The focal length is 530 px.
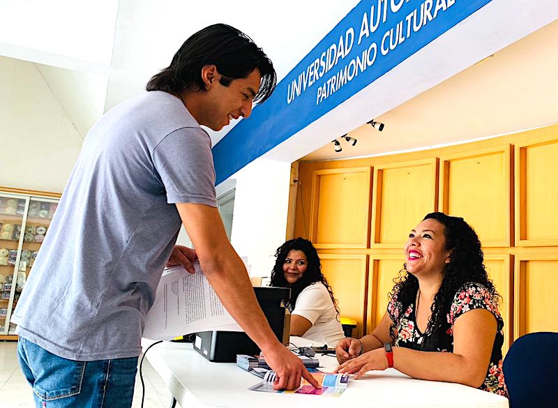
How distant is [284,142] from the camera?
3717 mm

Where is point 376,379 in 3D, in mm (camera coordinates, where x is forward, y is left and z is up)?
(1423, -260, -470)

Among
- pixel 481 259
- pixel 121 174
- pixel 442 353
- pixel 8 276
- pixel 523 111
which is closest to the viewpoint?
pixel 121 174

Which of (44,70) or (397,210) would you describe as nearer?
(397,210)

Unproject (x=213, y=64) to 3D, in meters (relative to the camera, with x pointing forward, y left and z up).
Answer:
(1.17, 0.14, 0.31)

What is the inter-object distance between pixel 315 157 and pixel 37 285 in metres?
4.01

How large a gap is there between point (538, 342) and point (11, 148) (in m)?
8.00

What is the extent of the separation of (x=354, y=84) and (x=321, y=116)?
0.39 metres

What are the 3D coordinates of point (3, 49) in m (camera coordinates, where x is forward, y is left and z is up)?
(4.07, 2.10, 1.18)

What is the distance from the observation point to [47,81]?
830 centimetres

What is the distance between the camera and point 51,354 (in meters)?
0.96

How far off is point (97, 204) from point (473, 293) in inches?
50.4

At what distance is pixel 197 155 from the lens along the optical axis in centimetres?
101

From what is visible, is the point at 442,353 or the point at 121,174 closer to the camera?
the point at 121,174

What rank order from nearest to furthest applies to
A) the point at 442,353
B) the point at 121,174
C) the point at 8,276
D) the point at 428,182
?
the point at 121,174
the point at 442,353
the point at 428,182
the point at 8,276

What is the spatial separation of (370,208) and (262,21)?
200 centimetres

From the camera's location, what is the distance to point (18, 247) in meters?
7.80

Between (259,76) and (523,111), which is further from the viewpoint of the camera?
(523,111)

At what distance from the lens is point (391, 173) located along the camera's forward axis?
14.8 feet

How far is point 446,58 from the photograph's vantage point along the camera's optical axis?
2.21 metres

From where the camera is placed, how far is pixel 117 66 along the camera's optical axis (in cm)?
425

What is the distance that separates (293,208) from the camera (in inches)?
190

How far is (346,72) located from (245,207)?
2690mm
